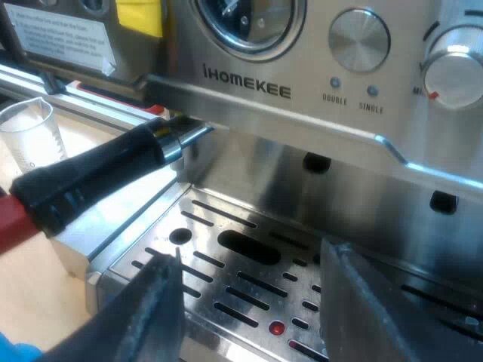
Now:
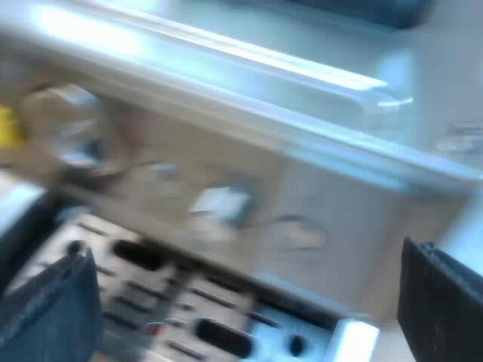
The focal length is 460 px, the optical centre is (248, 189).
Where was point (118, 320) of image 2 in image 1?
[229, 315]
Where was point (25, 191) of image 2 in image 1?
hidden
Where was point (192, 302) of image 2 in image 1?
[314, 299]
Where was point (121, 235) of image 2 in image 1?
[226, 225]
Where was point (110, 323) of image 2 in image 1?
[219, 317]
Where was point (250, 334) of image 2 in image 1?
hidden
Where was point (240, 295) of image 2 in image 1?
hidden
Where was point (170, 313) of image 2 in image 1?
[290, 310]
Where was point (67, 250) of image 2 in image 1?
[170, 238]
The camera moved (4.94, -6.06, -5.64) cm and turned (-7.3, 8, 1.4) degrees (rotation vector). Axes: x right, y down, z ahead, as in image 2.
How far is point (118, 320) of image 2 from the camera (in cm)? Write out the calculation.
In image 1: (229, 315)
Lens distortion: small
With the camera's turn undone = (229, 315) rotated by (7.3, -8, -1.4) degrees = (168, 256)
Parallax in y = 256 - 320 = -64 px
Pixels from centre = 256 - 189 = 67 px
Depth = (focal length × move down - pixels from centre × move ahead) / parallax = (460 × (-6.06) - 67 × (-5.64)) / (-64) = (-2787.6 - (-377.88)) / (-64) = -2409.72 / (-64) = 37.7 cm
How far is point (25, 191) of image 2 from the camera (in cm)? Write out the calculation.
In image 1: hidden, so can't triangulate
Depth ≈ 47.6 cm
